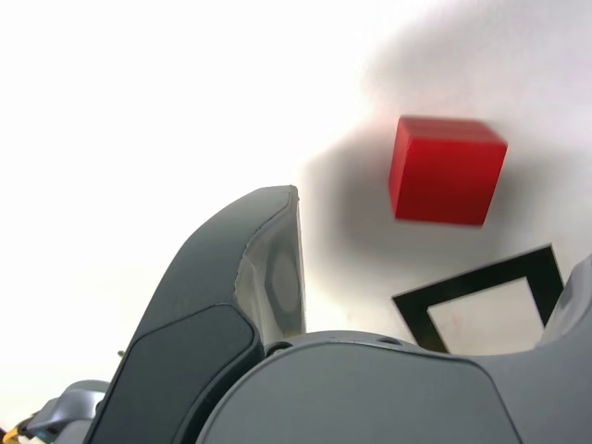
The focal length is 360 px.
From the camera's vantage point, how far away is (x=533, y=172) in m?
0.19

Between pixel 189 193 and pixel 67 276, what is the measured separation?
13.4 centimetres

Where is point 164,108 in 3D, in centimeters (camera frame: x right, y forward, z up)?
(-7.2, 20.1, 6.4)

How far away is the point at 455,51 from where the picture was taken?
167 millimetres

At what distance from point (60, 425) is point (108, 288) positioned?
0.540ft

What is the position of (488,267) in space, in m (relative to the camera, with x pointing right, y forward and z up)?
(0.119, 0.218, -0.028)

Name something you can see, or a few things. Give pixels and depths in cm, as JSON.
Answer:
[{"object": "red cube", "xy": [447, 170], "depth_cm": 15.6}]

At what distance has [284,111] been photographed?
0.19 meters

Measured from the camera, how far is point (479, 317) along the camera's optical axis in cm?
23.7

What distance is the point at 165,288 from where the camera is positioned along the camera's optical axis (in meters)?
0.08

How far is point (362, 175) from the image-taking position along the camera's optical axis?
20.2 centimetres

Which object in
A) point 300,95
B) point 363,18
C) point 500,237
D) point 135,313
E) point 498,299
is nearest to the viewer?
point 363,18

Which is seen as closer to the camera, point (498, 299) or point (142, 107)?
point (142, 107)

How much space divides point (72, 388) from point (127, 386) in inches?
13.70

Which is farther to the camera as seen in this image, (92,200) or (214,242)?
(92,200)

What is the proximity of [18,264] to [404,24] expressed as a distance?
0.31 metres

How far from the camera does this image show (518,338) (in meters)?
0.24

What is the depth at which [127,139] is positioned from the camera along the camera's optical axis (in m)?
0.21
